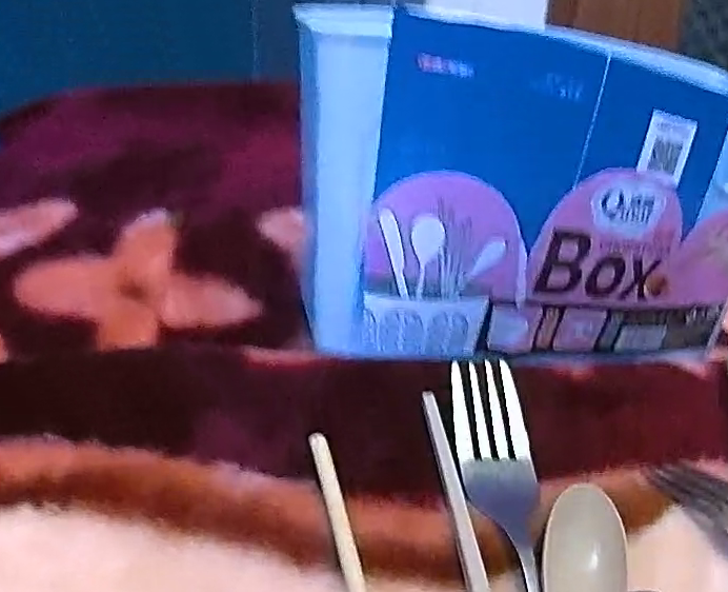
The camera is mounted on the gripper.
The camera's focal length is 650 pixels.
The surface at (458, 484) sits 18 centimeters from the camera.
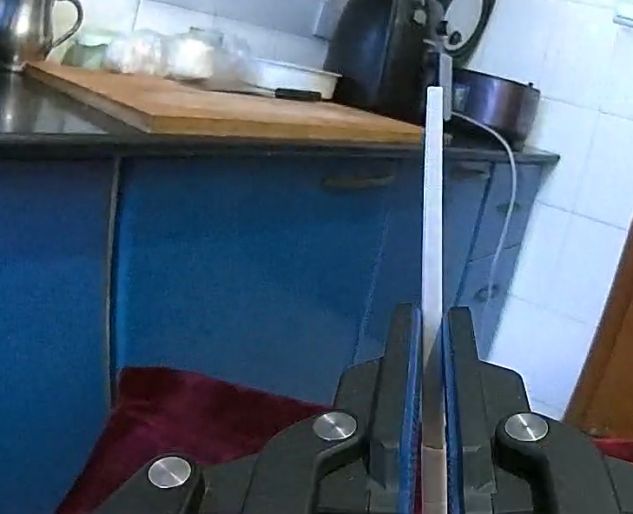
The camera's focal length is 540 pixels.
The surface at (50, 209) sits 43 centimeters from the camera.
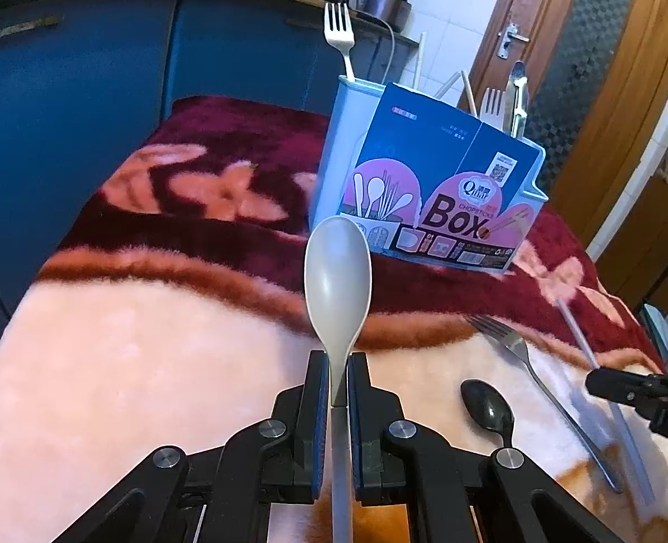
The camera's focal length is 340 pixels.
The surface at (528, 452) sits 15 centimeters from the camera.
